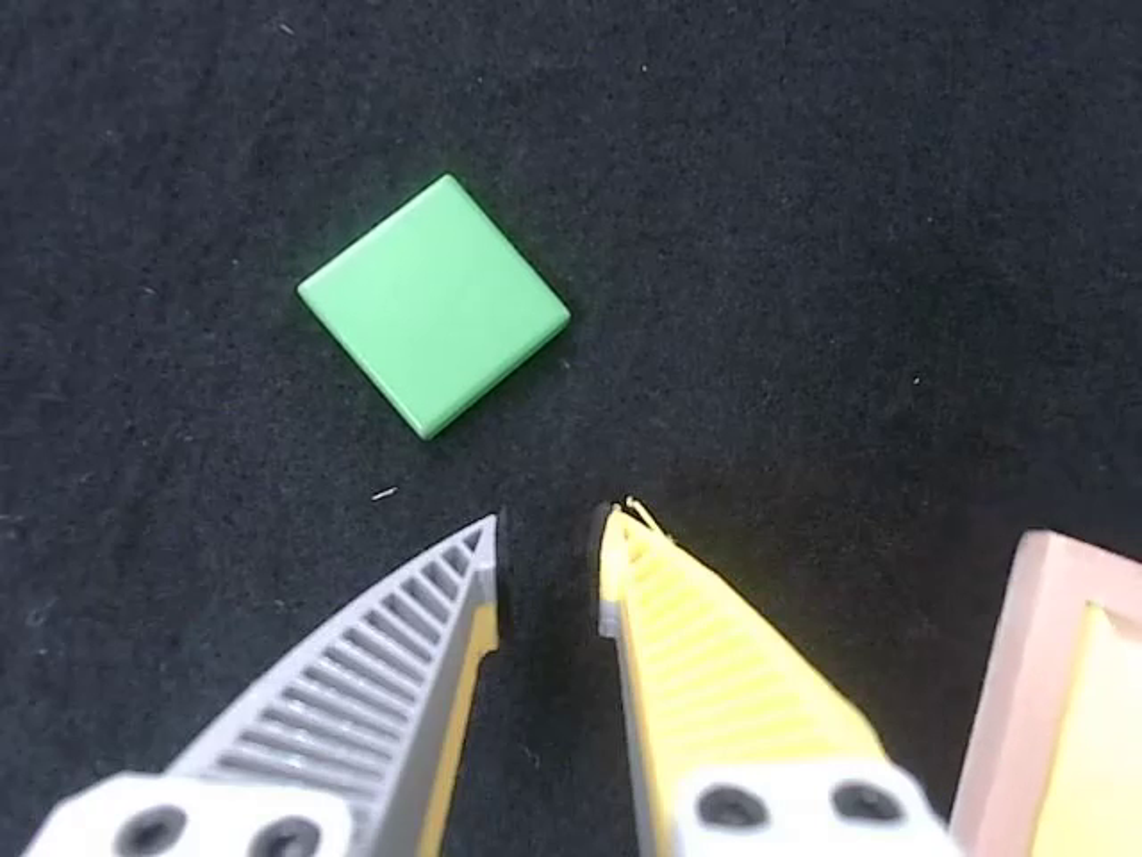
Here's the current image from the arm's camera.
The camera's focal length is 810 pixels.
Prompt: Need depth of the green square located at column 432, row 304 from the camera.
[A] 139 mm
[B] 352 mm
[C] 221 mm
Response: [A]

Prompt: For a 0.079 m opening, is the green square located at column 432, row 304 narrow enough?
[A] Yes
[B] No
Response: [A]

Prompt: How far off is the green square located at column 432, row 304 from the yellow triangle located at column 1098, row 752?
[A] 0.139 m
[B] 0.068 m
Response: [A]

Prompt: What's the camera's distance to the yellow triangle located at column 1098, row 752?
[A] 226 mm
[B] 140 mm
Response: [B]

